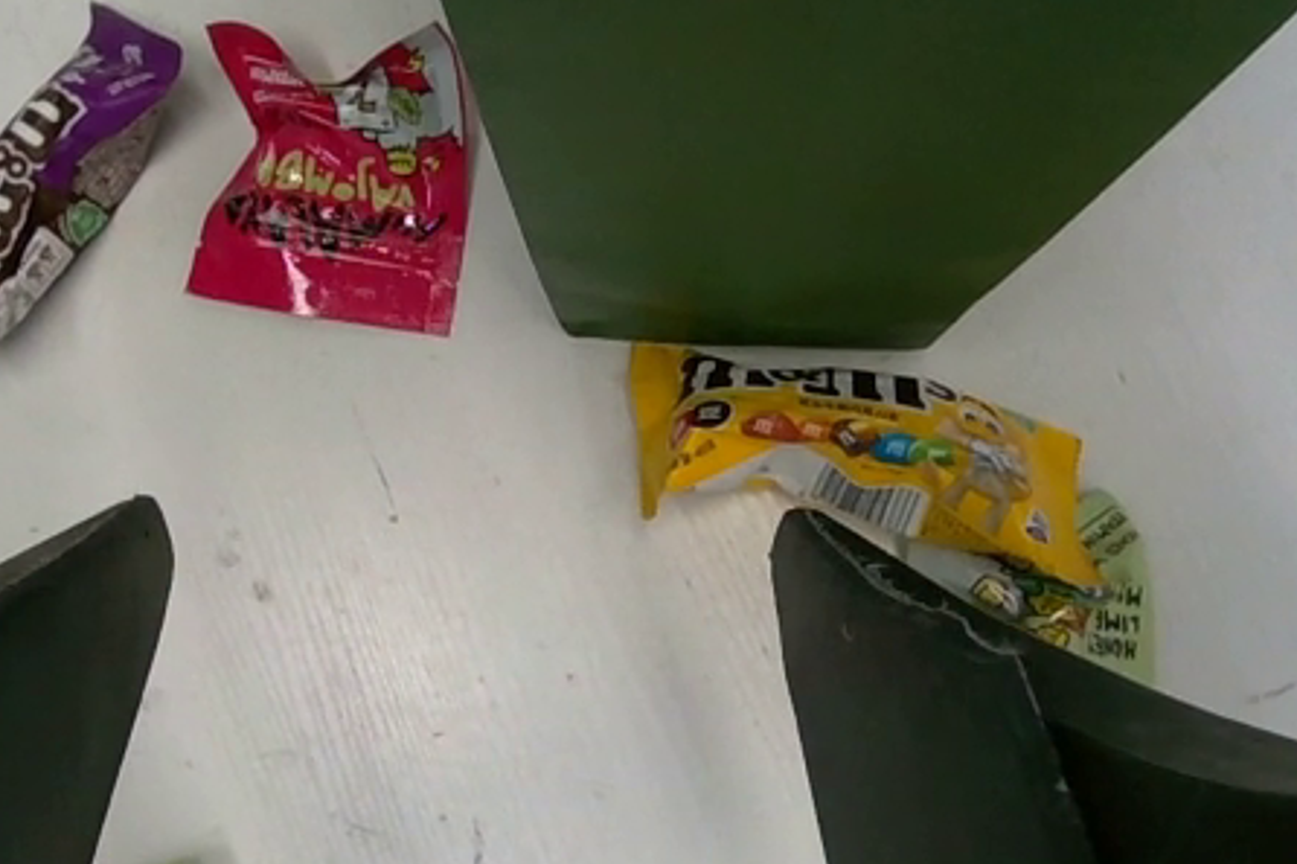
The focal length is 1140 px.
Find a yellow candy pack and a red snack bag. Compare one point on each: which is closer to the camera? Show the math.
Yellow candy pack: at (900, 452), depth ≈ 29.7 cm
Red snack bag: at (344, 216), depth ≈ 37.0 cm
Compare the depths: 29.7 < 37.0
Answer: yellow candy pack
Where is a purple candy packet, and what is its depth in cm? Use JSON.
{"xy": [45, 187], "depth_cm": 36.5}
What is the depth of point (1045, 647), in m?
0.099
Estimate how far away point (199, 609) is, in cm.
36.2
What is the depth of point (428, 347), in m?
0.365
